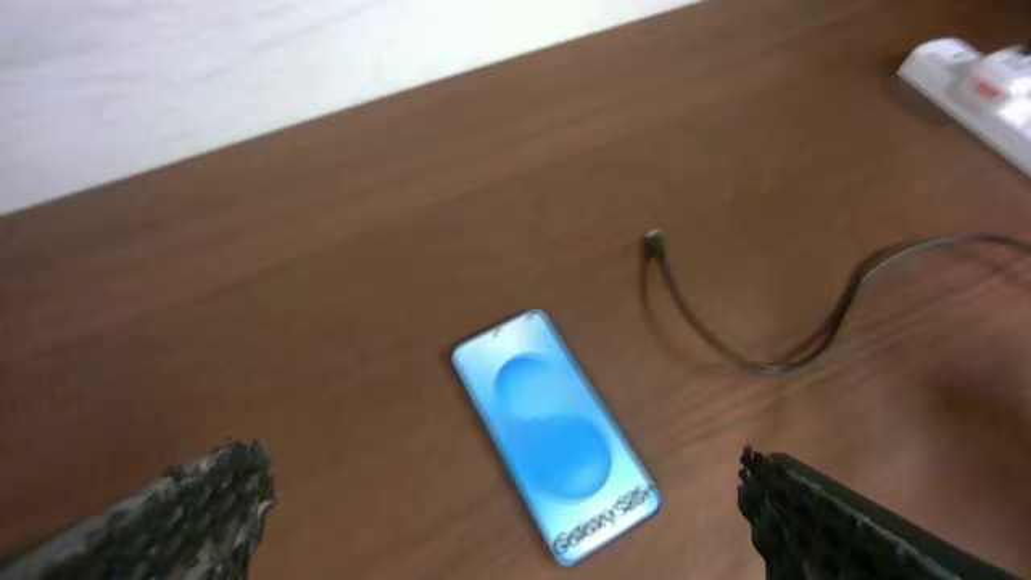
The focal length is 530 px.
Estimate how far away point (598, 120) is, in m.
0.502
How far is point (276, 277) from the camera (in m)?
0.411
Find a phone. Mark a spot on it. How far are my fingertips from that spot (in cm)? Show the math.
Where the fingertips would meet: at (511, 476), depth ≈ 9.5 cm
Phone: at (585, 484), depth ≈ 32.7 cm
Ahead = object depth - fingertip depth = 32.7 - 9.5 = 23.2 cm
Right of the fingertips ≈ 4.4 cm
Down from the fingertips ≈ 8.7 cm
Distance = sqrt(ahead^2 + right^2 + down^2) = sqrt(23.2^2 + 4.4^2 + 8.7^2) = 25.2 cm
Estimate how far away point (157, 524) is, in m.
0.067
